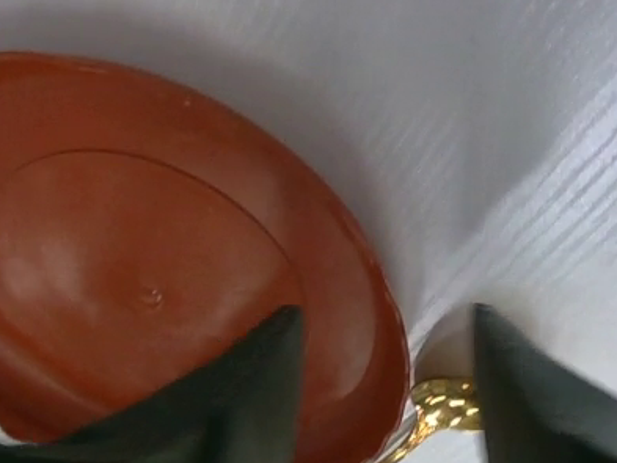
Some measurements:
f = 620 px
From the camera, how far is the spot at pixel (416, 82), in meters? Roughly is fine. Approx. 0.14 m
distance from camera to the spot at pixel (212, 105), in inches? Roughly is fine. Approx. 6 in
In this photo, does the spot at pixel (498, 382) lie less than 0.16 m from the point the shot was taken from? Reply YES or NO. YES
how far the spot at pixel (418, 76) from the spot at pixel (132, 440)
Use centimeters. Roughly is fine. Approx. 10 cm
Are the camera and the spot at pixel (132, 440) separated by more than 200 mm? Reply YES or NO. NO
